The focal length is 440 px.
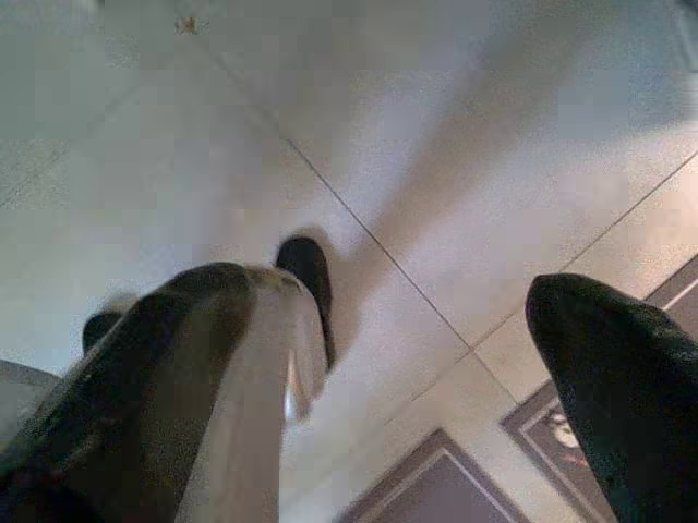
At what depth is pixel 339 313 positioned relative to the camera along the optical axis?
62.1cm

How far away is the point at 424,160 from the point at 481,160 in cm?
7.8

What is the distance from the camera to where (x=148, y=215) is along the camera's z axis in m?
0.59

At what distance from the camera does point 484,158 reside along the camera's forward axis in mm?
596

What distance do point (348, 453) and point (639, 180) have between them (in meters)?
0.57

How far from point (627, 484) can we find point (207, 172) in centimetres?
58.3

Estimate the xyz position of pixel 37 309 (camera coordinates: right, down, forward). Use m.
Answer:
(-0.424, 0.076, 0.601)

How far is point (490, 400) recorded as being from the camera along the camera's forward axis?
643mm

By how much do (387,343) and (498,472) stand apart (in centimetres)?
26.2

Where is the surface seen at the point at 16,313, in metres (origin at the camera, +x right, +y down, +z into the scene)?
(-0.453, 0.080, 0.601)

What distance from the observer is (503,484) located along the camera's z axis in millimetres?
658

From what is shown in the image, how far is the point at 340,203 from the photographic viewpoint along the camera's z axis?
59.8 cm

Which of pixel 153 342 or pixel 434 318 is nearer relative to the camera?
pixel 153 342

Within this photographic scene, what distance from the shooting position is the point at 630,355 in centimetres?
6.9

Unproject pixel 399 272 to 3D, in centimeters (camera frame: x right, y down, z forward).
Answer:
(7.2, 2.5, 61.8)

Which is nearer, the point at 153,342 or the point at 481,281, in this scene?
the point at 153,342

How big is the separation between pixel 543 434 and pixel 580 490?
110 millimetres

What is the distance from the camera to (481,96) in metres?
0.58

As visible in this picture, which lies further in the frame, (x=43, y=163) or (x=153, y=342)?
(x=43, y=163)

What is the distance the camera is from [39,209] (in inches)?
23.10

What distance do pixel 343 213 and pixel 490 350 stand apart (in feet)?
0.95
